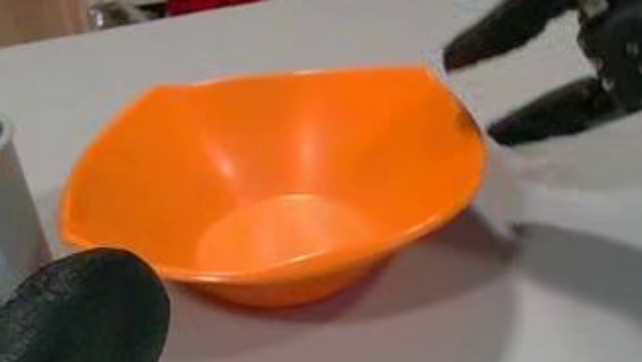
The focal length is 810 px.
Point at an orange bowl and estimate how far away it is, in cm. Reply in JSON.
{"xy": [267, 188], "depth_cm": 43.0}
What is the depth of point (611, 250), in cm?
37.3
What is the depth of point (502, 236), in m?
0.39
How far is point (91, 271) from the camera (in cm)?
8.2
